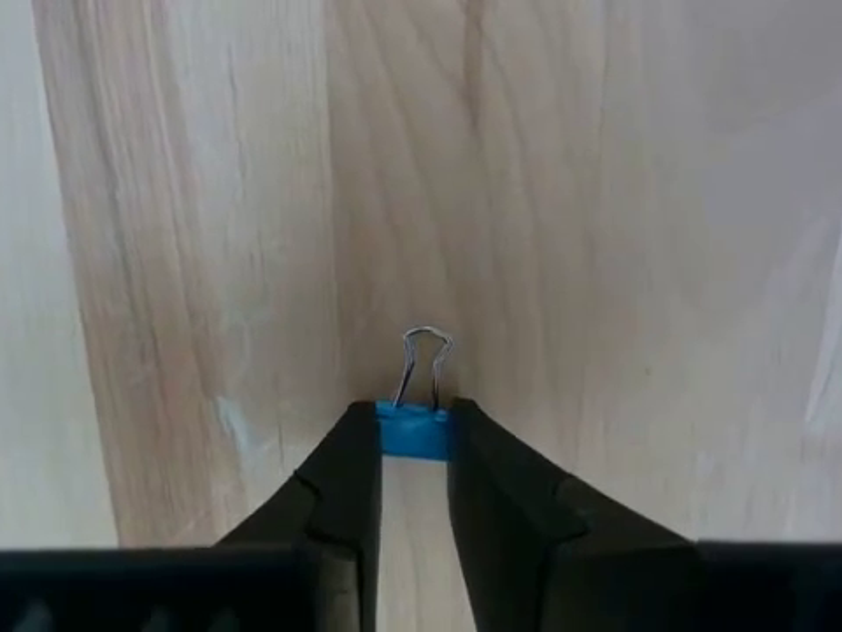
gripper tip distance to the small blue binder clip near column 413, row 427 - 1 centimetre
